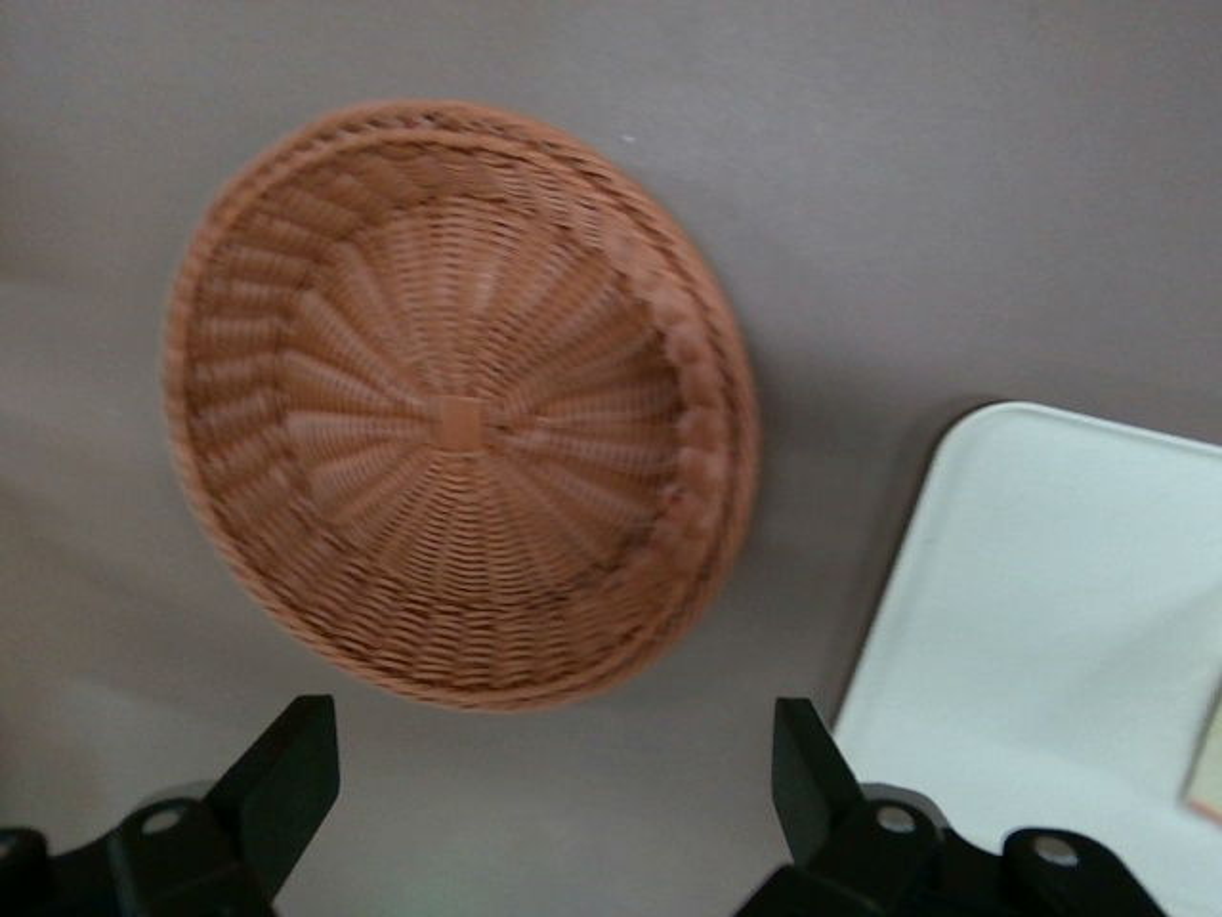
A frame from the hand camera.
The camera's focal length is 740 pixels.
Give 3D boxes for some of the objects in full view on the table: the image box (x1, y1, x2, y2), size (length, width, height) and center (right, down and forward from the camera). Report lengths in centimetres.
- brown wicker basket: [166, 101, 758, 711], [27.9, 27.9, 6.0], [-7.5, -1.6, 37.0] cm

